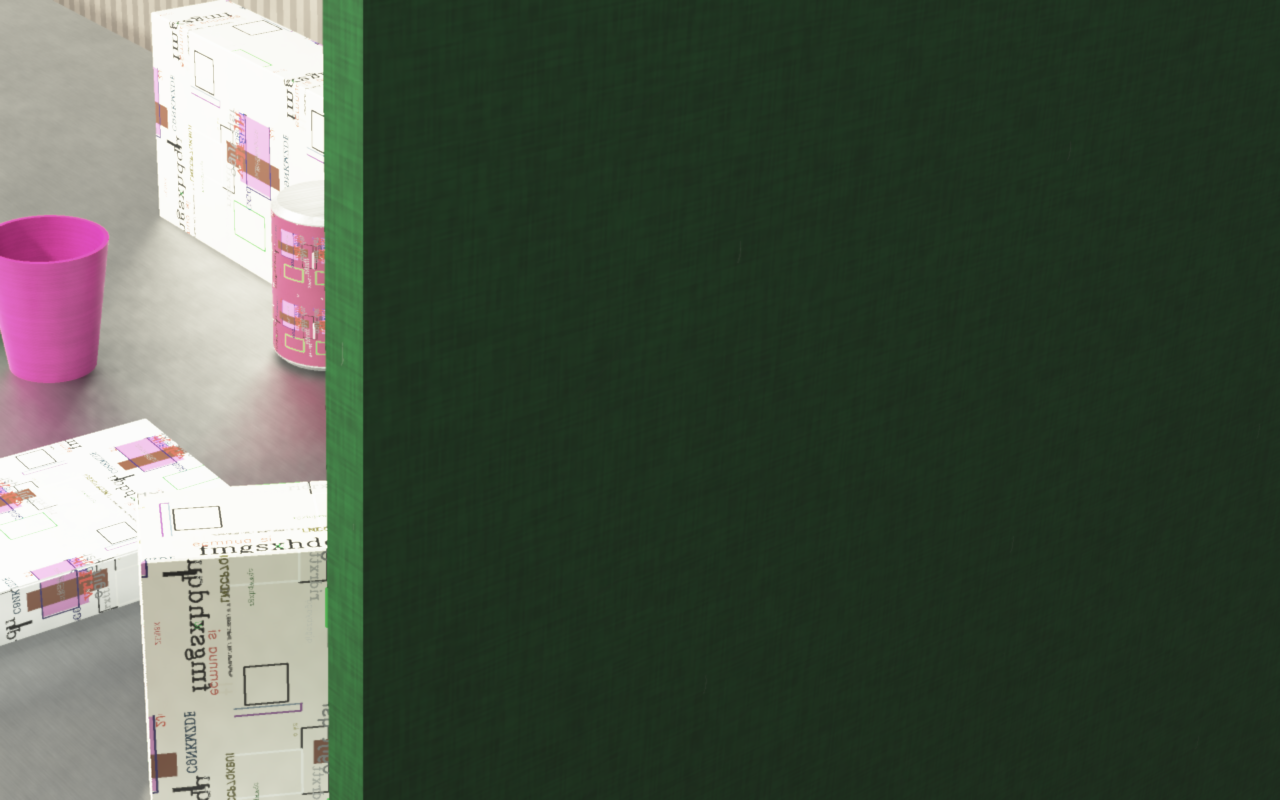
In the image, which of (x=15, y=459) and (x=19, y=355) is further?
(x=19, y=355)

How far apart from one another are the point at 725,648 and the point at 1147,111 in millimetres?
275

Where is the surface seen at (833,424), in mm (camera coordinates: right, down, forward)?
(72, 9, 864)

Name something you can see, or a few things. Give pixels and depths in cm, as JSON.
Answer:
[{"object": "box", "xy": [235, 641], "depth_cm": 102.8}]

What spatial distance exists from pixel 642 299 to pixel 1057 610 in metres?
0.341

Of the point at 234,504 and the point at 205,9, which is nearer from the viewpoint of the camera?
the point at 234,504

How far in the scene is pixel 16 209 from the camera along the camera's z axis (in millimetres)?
1751

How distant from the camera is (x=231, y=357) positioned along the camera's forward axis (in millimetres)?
1545

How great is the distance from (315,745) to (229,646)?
6.9 cm

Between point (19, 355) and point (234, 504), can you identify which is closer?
point (234, 504)

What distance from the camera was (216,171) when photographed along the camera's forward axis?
167.1 centimetres

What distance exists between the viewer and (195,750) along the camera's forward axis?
41.31 inches

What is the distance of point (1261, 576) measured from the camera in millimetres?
1144

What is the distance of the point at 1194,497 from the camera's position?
3.508 ft

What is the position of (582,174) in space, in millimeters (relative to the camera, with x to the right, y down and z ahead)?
(-18, -71, 728)

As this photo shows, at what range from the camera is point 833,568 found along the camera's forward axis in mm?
899

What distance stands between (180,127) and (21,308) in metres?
0.274

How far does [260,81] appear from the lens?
1592mm
